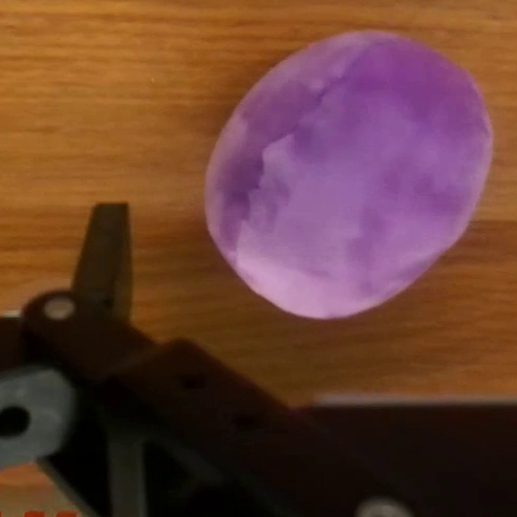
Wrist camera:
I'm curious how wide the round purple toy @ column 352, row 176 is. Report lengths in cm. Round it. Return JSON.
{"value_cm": 7}

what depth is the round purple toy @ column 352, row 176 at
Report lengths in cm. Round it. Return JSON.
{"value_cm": 17}

